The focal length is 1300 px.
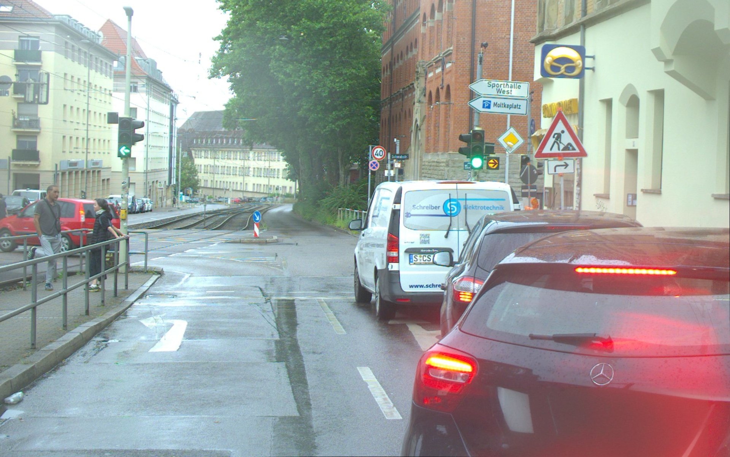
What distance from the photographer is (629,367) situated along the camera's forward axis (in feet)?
14.3

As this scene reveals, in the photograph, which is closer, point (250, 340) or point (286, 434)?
point (286, 434)

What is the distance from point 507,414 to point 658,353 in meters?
0.58

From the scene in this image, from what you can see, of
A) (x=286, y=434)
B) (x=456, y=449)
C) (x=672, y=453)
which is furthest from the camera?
(x=286, y=434)

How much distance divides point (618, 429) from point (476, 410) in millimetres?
481

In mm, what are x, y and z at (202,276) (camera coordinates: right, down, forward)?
(-3306, 1071, 26954)

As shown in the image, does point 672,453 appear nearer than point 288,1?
Yes

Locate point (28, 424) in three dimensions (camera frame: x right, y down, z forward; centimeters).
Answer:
(-229, 136, 894)

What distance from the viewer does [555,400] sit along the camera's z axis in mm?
4406

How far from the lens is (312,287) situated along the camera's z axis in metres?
23.7

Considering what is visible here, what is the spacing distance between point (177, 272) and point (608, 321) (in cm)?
2382

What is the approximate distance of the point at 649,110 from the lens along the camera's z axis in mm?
24627

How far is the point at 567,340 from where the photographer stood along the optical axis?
450 centimetres

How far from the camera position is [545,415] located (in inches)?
176

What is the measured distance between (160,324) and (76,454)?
8.66 meters

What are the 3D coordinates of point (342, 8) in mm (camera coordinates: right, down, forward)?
(-1155, -12267, 75020)

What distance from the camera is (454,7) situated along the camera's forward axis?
59.9 m

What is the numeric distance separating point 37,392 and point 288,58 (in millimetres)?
67638

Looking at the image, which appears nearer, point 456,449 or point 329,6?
point 456,449

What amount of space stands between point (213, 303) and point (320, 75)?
2206 inches

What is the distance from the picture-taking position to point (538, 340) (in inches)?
180

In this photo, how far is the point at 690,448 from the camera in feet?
13.9

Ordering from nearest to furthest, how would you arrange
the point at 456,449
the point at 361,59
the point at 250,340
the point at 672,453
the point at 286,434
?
the point at 672,453, the point at 456,449, the point at 286,434, the point at 250,340, the point at 361,59
